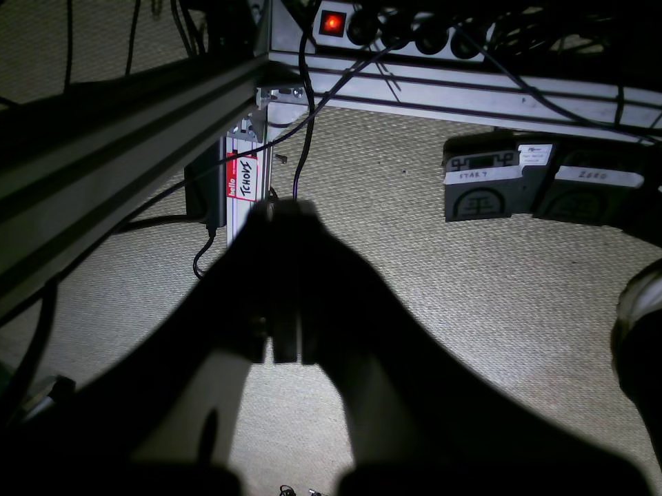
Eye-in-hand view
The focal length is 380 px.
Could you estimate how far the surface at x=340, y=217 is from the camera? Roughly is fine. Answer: ~67 centimeters
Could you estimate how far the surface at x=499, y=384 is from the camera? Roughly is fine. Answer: ~82 centimeters
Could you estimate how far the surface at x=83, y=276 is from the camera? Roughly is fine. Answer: ~84 centimeters
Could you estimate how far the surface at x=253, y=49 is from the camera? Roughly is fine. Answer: ~42 centimeters
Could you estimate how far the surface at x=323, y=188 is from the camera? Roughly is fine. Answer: ~65 centimeters
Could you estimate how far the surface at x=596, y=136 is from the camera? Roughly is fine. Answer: ~50 centimeters
